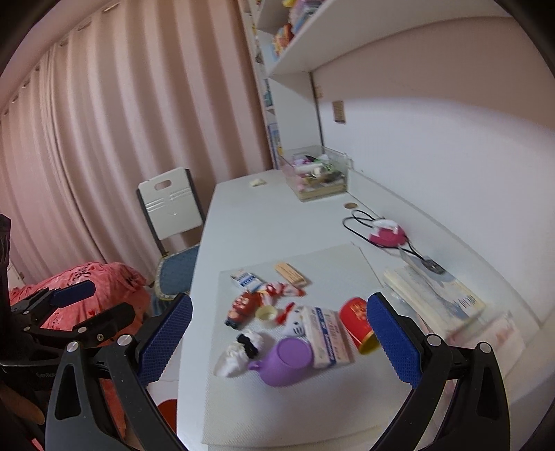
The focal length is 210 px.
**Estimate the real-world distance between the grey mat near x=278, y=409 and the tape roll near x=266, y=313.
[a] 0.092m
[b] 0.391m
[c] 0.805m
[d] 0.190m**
d

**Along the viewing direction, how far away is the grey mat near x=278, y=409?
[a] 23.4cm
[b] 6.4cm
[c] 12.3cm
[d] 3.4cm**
a

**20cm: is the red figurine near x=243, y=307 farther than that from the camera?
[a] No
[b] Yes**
b

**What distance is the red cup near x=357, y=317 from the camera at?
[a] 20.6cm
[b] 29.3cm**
b

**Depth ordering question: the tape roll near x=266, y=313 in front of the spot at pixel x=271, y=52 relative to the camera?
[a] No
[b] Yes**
b

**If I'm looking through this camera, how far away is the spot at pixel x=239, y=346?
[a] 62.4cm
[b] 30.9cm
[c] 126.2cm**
b

